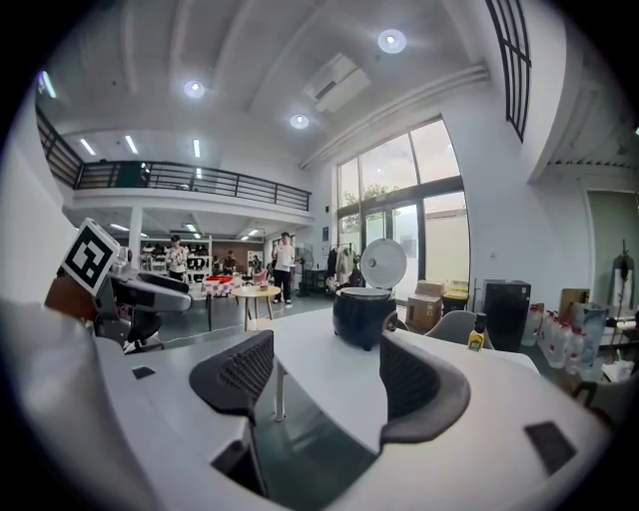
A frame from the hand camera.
Do you think the cooker @ (361, 314) or pixel (374, 128) is closer to the camera?
The cooker @ (361, 314)

Tell me the distance between the cooker @ (361, 314) and pixel (249, 193). (in centimetres)
596 cm

Measure how far pixel (374, 128) and pixel (344, 240) are from each other. (in centimetres)
400 cm

